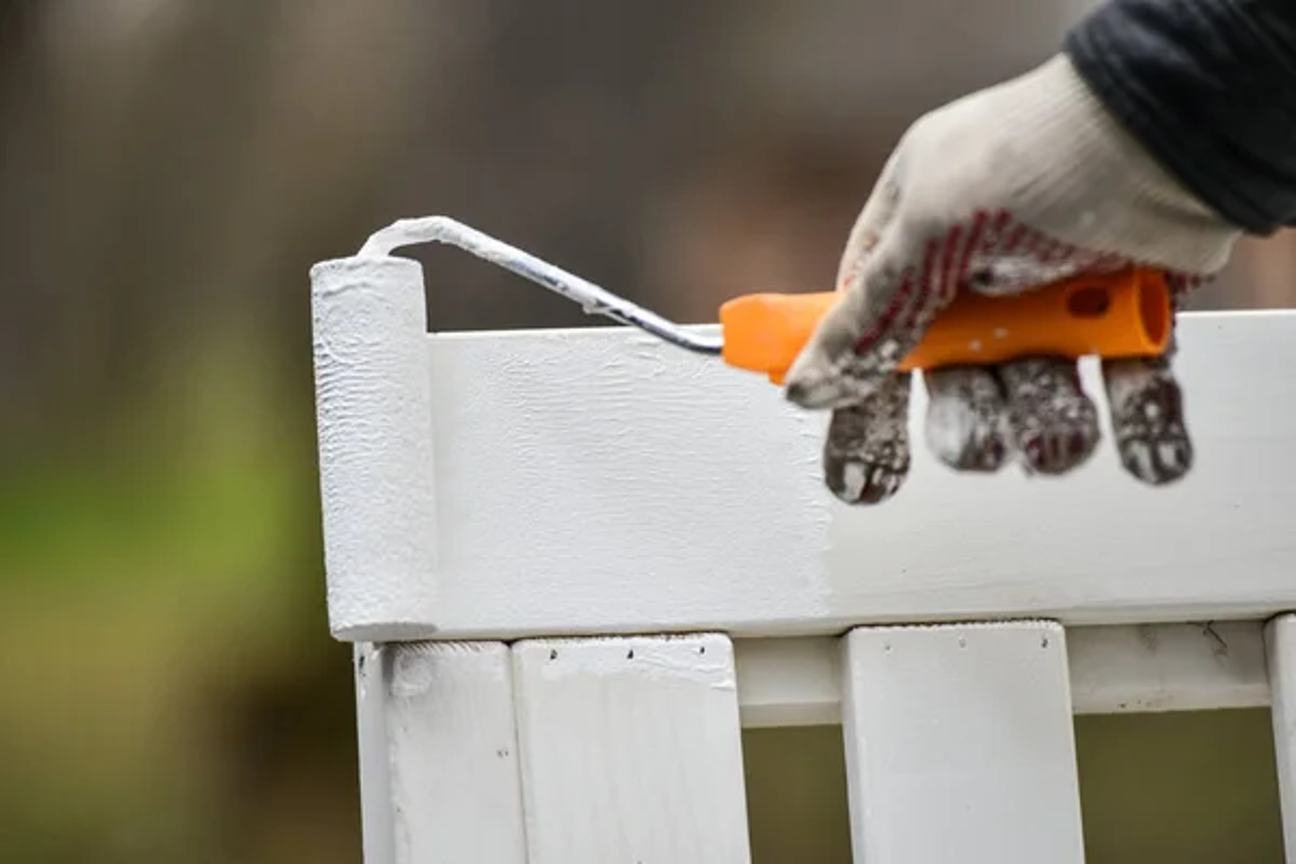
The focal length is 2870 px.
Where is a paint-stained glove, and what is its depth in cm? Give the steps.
Position in the image: (1003, 238)
Edge pixels: (856, 502), (1111, 122)
Span in pixels = sqrt((1111 - 856)^2 + (502 - 122)^2) = 458 px
Physical span: about 11.9 cm
Distance from the camera = focal length * physical span / span in pixels = 2870 * 11.9 / 458 = 74.6 cm
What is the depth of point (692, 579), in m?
0.891
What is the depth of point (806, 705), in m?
0.909
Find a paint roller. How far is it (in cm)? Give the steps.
Position in the image: (795, 320)
Edge pixels: (361, 249), (1165, 333)
Span in pixels = sqrt((1165 - 361)^2 + (333 - 249)^2) = 808 px
Physical span: about 21.7 cm
Distance from the camera = focal length * physical span / span in pixels = 2870 * 21.7 / 808 = 77.1 cm
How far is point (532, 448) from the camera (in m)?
0.894
